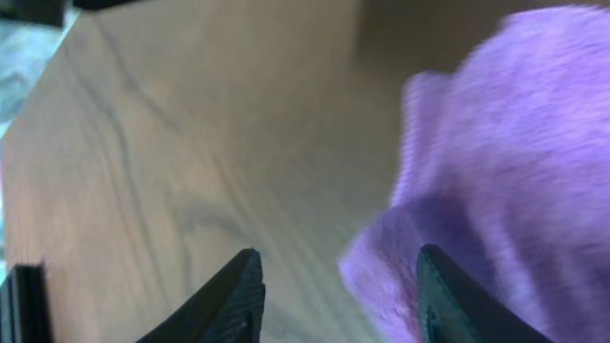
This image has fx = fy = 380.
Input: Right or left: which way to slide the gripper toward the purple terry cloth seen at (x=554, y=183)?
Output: Right.
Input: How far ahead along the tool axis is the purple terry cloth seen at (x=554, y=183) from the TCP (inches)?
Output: 0.8 inches.
